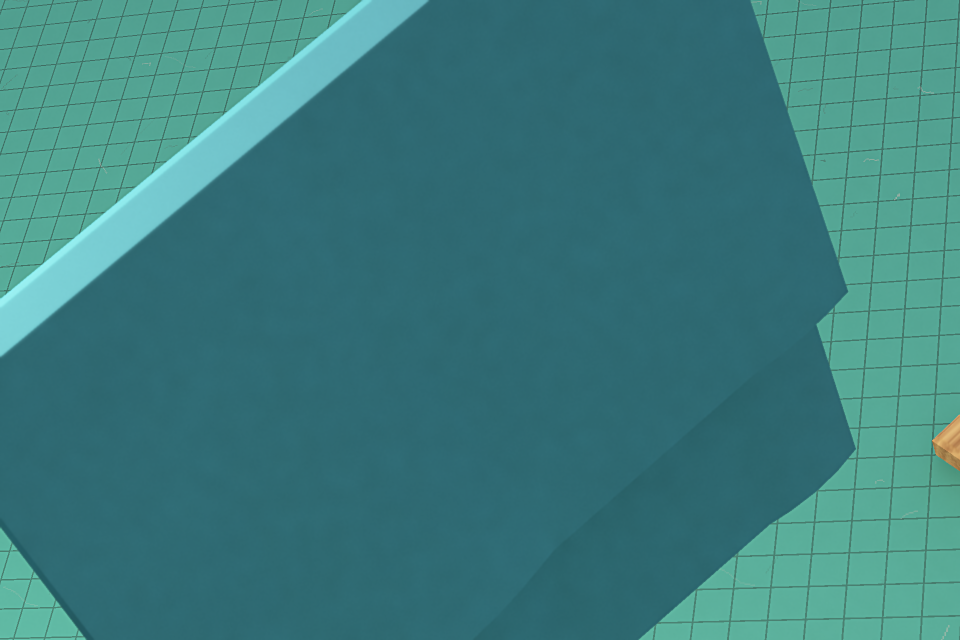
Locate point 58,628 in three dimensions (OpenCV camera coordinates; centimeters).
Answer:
(-14.7, 10.8, 92.3)

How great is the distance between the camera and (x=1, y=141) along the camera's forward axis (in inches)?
43.01

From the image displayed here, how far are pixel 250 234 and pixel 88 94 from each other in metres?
0.62

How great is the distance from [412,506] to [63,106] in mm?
580

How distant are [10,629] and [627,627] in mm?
337

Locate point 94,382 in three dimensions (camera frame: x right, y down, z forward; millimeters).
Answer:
(-70, 11, 481)

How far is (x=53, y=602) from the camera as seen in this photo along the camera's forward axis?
0.93 m

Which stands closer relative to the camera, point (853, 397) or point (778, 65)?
point (853, 397)

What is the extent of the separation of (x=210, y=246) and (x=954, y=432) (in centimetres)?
41.9

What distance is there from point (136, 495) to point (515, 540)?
10.8cm

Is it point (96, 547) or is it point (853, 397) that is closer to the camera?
point (96, 547)

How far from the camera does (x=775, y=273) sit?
59.2cm

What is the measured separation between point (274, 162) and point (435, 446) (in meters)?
0.09

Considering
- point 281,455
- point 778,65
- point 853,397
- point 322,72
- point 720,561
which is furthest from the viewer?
point 778,65

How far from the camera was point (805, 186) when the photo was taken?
0.58 metres

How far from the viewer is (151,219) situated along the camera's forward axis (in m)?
0.47

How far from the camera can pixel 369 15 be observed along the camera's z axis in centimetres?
48.7

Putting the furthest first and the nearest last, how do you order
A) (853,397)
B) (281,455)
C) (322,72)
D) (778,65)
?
(778,65) → (853,397) → (281,455) → (322,72)

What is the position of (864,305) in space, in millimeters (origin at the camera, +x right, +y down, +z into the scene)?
(132, -5, 906)

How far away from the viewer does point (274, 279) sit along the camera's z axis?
0.50 m

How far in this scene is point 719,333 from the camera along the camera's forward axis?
0.59m

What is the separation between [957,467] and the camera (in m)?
0.85

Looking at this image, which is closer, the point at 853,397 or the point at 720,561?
the point at 720,561
